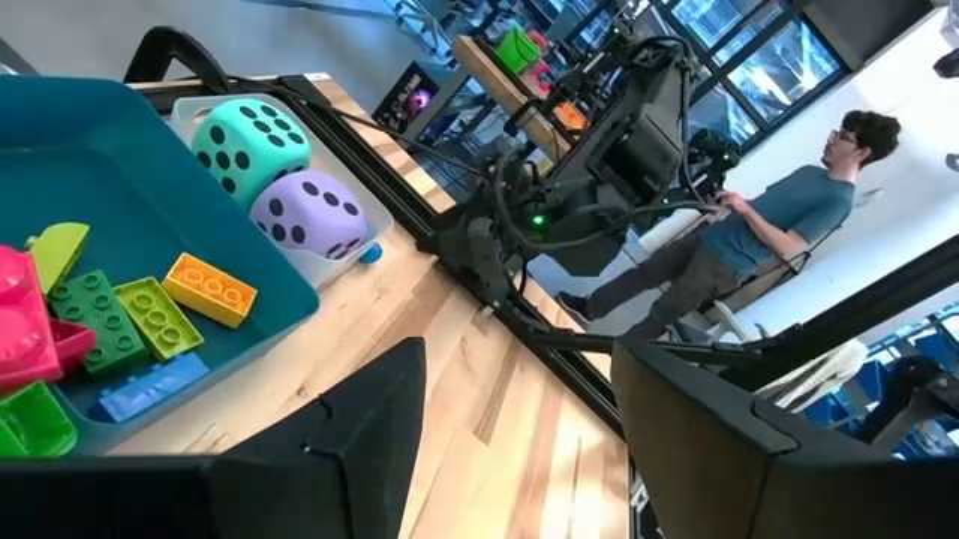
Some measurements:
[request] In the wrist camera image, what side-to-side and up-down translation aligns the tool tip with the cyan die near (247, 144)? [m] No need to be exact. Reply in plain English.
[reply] That's 0.23 m left and 0.02 m up.
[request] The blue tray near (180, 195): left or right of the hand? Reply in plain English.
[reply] Looks like left.
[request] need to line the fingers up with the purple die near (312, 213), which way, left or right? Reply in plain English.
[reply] Pretty sure it's left.
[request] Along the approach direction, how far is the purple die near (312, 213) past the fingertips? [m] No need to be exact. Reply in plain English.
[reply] The purple die near (312, 213): 0.33 m.
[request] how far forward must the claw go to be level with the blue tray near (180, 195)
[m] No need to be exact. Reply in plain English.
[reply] Estimated 0.31 m.
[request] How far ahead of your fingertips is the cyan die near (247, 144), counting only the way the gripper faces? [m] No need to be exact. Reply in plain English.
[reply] 0.36 m from the fingertips.
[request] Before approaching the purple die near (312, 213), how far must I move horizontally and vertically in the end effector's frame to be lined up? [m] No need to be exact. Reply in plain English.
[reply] You'd move 0.17 m left and 0.04 m down.
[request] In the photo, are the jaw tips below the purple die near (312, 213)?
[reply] Yes.
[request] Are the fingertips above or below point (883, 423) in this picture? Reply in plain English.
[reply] In the picture, the fingertips are above point (883, 423).
